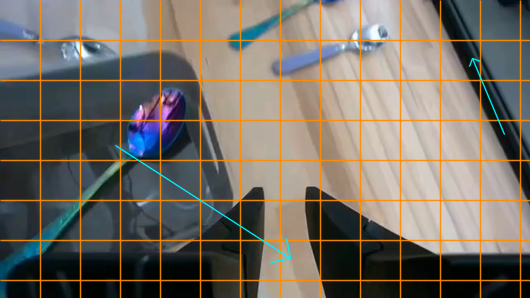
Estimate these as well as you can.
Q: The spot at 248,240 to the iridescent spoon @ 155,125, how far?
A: 185 millimetres
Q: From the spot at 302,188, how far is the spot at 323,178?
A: 28 millimetres
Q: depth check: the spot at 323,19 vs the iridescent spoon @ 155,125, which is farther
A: the spot at 323,19
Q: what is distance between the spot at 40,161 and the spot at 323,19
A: 349 millimetres
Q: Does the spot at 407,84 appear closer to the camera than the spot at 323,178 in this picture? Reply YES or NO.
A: NO
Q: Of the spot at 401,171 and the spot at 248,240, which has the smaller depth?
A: the spot at 248,240
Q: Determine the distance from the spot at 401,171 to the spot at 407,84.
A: 123 millimetres
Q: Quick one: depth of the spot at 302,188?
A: 285 millimetres
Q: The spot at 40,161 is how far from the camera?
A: 230 millimetres
